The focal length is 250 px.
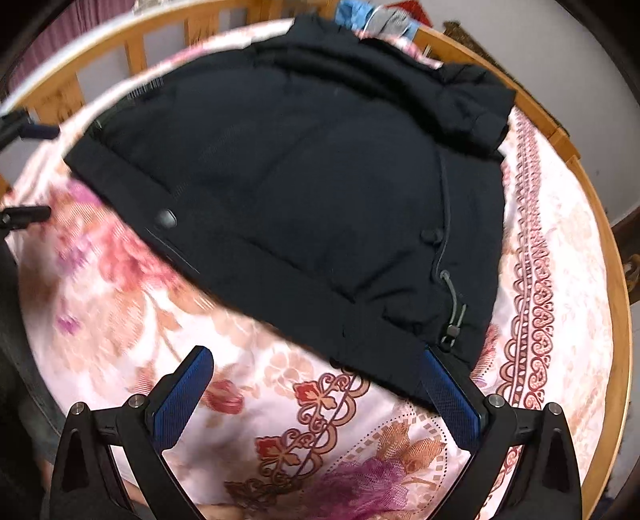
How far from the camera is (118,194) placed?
0.159 m

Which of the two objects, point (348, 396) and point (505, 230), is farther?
point (505, 230)

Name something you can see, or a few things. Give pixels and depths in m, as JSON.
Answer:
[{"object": "grey drawcord toggle", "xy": [452, 329], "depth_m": 0.165}]

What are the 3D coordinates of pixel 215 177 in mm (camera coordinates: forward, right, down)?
(164, -78, -75)

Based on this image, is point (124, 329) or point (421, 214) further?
point (421, 214)

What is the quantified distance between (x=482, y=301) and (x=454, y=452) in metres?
0.139

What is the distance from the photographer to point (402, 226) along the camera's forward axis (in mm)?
182

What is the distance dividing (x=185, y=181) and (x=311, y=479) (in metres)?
0.242

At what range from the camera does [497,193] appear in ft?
0.779

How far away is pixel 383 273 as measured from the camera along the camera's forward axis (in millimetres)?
173

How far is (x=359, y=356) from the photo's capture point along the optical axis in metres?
0.165

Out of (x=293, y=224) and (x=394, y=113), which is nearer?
(x=293, y=224)

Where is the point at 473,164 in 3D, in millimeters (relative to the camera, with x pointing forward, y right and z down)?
(253, 209, -148)

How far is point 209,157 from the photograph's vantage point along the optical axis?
166 millimetres

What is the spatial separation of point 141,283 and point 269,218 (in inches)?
4.22

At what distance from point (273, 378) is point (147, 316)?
10.0 cm

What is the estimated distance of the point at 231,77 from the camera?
192 millimetres

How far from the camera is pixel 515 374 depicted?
0.494 feet
